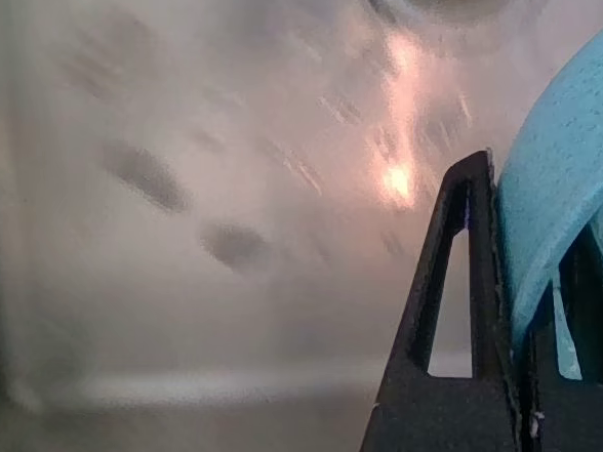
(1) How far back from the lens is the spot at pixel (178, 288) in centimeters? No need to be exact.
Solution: 39 cm.
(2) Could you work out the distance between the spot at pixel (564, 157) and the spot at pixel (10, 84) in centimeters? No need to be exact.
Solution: 31 cm.
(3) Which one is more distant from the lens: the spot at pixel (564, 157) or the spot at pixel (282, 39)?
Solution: The spot at pixel (282, 39).
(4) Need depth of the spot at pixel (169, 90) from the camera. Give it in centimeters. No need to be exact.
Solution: 35 cm.
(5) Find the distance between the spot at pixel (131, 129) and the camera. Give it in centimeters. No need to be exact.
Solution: 35 cm.
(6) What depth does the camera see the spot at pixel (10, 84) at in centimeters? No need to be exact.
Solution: 34 cm.
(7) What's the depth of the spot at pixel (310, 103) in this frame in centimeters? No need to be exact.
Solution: 36 cm.
